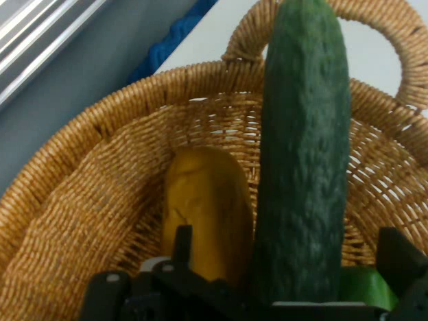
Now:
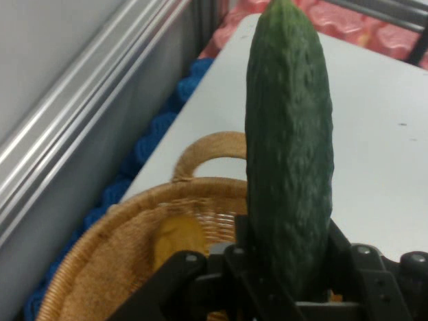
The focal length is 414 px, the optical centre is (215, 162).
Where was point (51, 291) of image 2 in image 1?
[3, 206]
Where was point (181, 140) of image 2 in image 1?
[226, 26]
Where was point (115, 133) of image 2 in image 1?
[127, 32]
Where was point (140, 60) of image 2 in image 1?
out of view
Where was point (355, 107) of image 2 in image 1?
out of view
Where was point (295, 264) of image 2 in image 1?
moved
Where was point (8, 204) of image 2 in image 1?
out of view
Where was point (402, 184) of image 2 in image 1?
out of view
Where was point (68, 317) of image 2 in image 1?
[32, 254]
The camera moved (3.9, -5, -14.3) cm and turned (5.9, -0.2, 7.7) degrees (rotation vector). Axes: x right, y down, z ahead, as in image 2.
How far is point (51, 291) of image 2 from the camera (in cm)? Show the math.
Match in image 1: (3, 206)
Lens distortion: small
Without the rotation = (3, 206) rotated by (-5.9, 0.2, -7.7) degrees = (11, 278)
Disparity in x = 11 - 51 = -40 px
Pixels from centre = 11 - 215 = -204 px
Depth = (focal length · move right - pixels from centre · move ahead) / disparity = (414 · 3.9 - (-204) · (-14.3)) / (-40) = (1614.6 - 2917.2) / (-40) = -1302.6 / (-40) = 32.6 cm
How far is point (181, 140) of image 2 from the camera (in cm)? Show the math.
Match in image 1: (226, 26)
Lens distortion: small
Without the rotation = (226, 26) rotated by (-5.9, 0.2, -7.7) degrees = (212, 71)
Disparity in y = 71 - 140 = -69 px
Pixels from centre = 71 - 162 = -91 px
Depth = (focal length · move down - pixels from centre · move ahead) / disparity = (414 · (-5) - (-91) · (-14.3)) / (-69) = (-2070 - 1301.3) / (-69) = -3371.3 / (-69) = 48.9 cm
